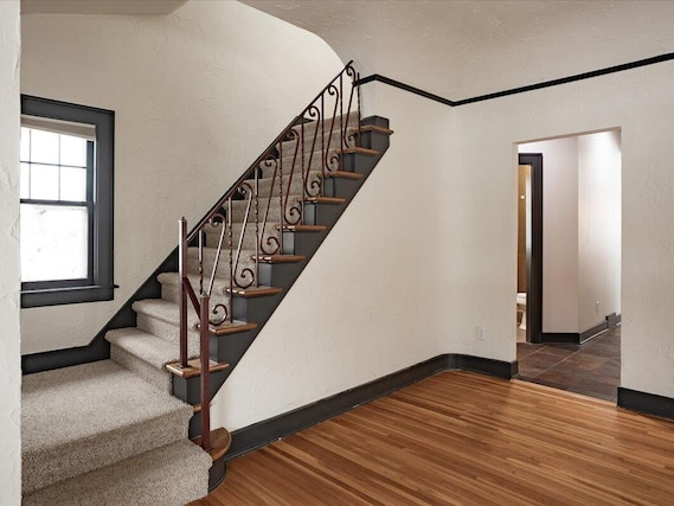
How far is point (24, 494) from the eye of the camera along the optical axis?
6.63ft

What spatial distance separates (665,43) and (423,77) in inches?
70.7

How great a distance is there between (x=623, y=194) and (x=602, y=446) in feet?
6.23

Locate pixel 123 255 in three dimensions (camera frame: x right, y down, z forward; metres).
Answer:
(-1.73, 0.02, 3.63)

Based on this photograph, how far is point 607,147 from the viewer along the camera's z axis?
6.00 metres

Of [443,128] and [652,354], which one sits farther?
[443,128]

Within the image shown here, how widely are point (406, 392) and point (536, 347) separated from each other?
2.38 m

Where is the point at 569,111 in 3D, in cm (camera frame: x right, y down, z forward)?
(198, -120, 380)

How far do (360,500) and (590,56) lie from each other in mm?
3650

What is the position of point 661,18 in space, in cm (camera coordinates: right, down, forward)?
(225, -163, 308)

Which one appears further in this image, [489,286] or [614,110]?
[489,286]

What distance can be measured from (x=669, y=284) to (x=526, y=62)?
214 centimetres

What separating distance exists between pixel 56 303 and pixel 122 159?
121 cm

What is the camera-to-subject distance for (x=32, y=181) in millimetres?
3267

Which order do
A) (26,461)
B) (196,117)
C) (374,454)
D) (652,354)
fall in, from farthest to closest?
(196,117), (652,354), (374,454), (26,461)

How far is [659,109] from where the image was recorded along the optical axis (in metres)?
3.32

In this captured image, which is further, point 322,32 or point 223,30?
point 223,30

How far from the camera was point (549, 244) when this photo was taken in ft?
18.5

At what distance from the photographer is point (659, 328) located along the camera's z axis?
11.0ft

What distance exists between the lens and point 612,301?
6418mm

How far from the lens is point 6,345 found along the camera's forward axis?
144 cm

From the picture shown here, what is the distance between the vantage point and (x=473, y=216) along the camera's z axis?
4.48 metres

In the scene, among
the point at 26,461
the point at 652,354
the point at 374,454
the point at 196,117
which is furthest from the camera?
the point at 196,117
